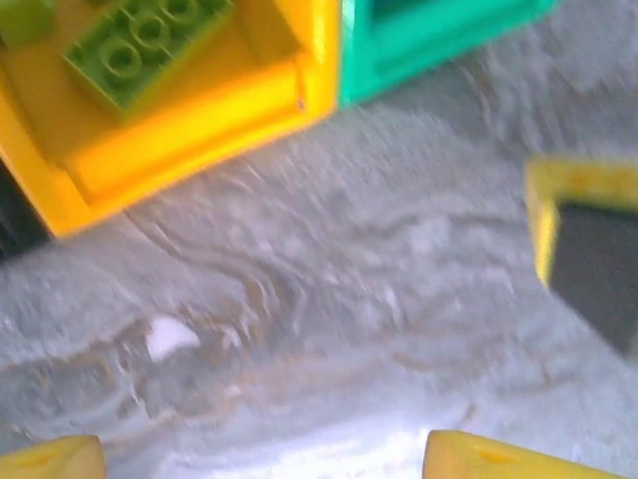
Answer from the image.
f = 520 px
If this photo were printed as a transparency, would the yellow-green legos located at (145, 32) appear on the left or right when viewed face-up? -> left
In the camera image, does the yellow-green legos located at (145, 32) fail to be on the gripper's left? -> no
